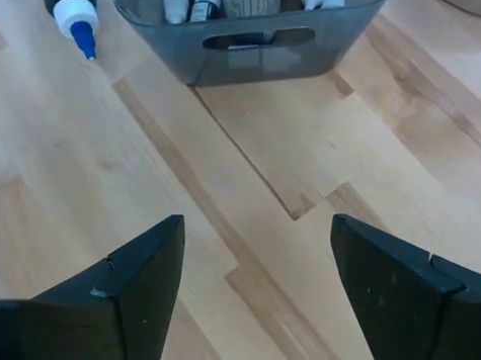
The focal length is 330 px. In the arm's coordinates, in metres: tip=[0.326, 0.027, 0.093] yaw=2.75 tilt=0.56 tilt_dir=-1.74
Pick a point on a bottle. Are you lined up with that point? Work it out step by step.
Bottle: at (75, 21)
Spot straight below the gripper: (273, 237)
Error right in the image ~ -0.129 m
Error up in the image ~ 0.142 m
Image right, in the arm's axes = (cos(yaw), sin(yaw)) = (cos(2.75), sin(2.75)) = (-0.924, 0.382)
Image up, in the arm's axes = (-sin(yaw), cos(yaw)) = (-0.382, -0.924)
Move = error right * image right + error up * image up = -0.129 * (-0.924, 0.382) + 0.142 * (-0.382, -0.924) = (0.065, -0.180) m
Goal = tip + move = (0.326, 0.027) + (0.065, -0.180) = (0.391, -0.153) m
Length of the move = sqrt(0.065**2 + (-0.180)**2) = 0.191 m
Lined up (within 0.02 m)? 0.191 >= 0.02, so no
